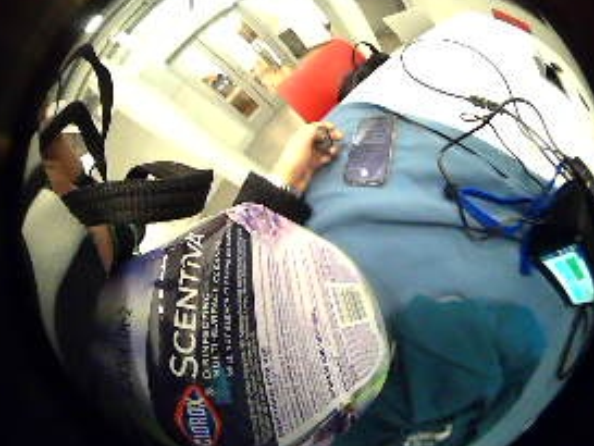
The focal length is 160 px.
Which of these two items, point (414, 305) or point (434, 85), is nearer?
point (414, 305)

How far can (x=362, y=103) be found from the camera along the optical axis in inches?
10.28

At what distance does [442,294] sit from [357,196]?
14.7 cm

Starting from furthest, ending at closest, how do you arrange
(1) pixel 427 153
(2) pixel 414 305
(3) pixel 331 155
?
(3) pixel 331 155 → (1) pixel 427 153 → (2) pixel 414 305

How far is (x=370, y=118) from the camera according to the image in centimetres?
23.2

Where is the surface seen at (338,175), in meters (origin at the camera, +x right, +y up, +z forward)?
(0.060, 0.071, 0.232)

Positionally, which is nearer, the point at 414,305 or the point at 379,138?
the point at 414,305

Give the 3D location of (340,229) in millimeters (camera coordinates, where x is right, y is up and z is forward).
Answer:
(55, -9, 204)

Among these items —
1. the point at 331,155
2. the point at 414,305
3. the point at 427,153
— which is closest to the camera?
the point at 414,305

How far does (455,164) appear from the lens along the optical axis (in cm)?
13.3

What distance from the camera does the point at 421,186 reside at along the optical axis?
0.519 ft

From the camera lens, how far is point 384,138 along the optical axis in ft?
0.680

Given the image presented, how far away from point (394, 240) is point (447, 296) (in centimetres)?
8.3

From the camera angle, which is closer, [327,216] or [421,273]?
[421,273]

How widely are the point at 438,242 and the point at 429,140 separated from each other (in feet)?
0.476

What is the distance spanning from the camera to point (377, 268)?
0.165 m

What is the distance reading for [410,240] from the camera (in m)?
0.152

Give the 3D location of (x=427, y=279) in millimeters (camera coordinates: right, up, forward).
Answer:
(128, -59, 128)

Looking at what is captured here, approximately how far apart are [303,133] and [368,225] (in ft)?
0.532

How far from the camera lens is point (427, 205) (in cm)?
14.5

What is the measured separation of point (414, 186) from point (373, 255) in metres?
0.099

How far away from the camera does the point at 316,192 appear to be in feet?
0.792

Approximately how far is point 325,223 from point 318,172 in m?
0.095
